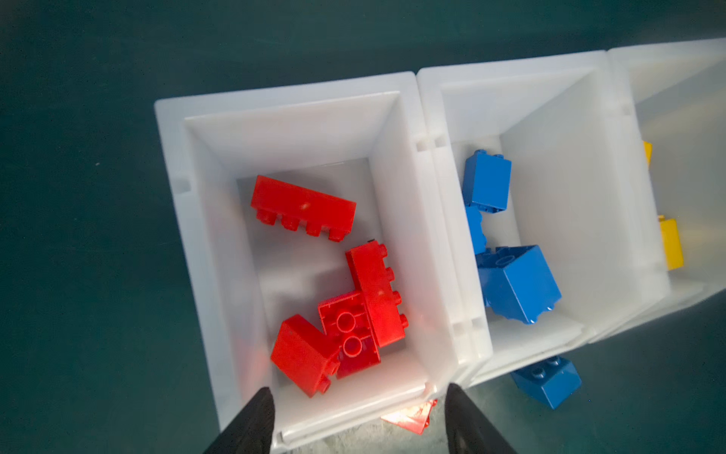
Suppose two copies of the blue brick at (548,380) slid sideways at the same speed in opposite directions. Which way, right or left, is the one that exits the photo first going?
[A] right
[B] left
[A]
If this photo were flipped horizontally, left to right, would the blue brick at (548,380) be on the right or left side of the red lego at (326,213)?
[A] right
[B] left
[B]
